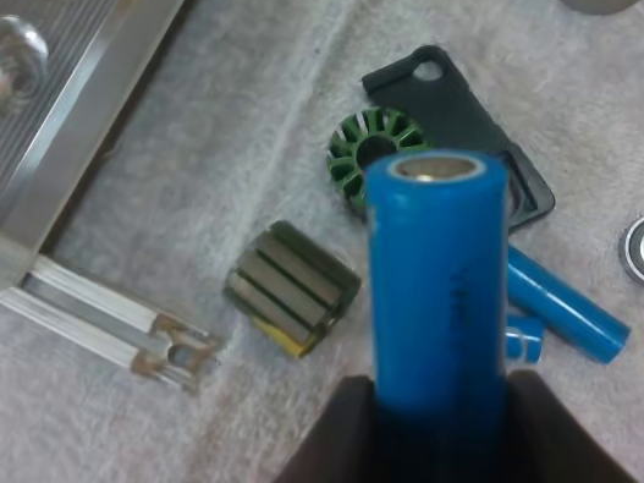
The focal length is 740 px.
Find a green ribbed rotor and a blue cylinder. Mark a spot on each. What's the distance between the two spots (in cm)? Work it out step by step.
Green ribbed rotor: at (373, 133), depth ≈ 29.4 cm
Blue cylinder: at (438, 226), depth ≈ 7.7 cm
Gap across the image ≈ 3.4 cm
Depth gap = 29.4 − 7.7 = 21.7 cm
Distance = √(gap across the image² + depth gap²) = √(3.4² + 21.7²) = 22.0 cm
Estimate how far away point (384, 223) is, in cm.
8.0
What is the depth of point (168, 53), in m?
0.347
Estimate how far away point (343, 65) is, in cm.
34.2
